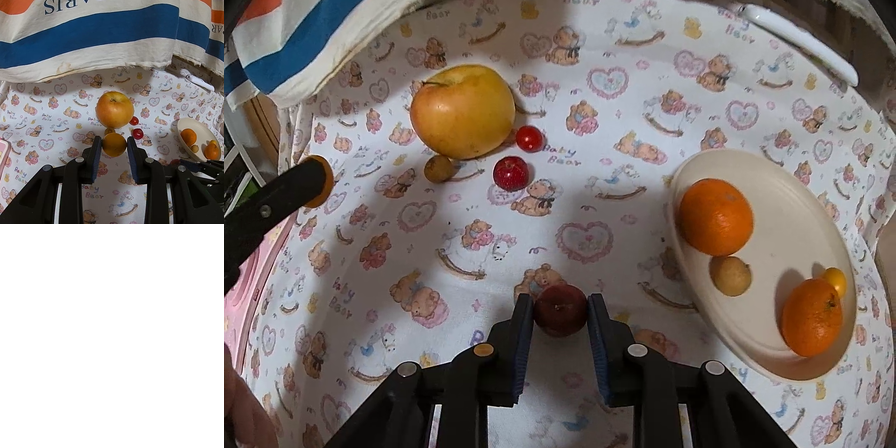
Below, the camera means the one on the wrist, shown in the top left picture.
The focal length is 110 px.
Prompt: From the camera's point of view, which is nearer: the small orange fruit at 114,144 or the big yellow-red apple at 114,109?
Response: The small orange fruit.

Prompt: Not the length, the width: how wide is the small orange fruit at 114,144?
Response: 2.8 centimeters.

